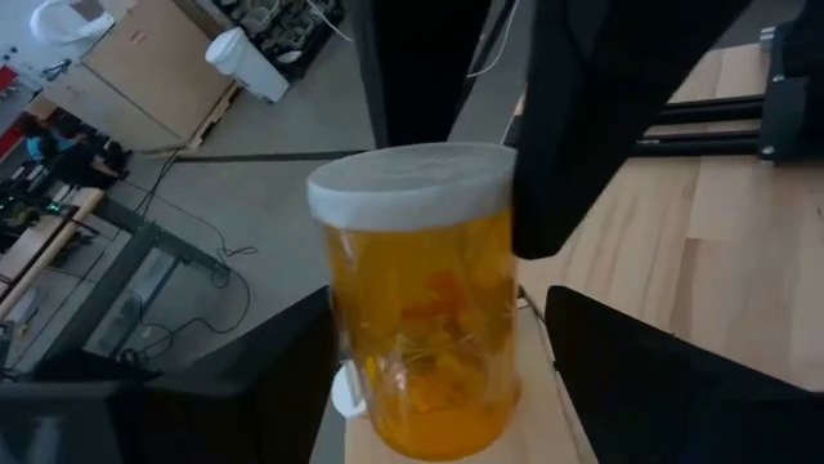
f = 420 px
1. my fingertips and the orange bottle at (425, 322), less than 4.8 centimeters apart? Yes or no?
yes
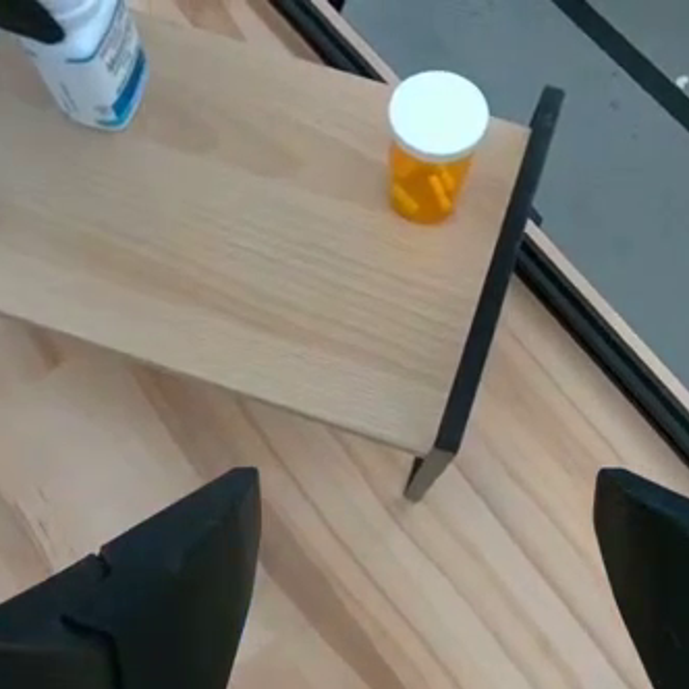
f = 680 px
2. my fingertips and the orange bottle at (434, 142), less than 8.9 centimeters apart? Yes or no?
no
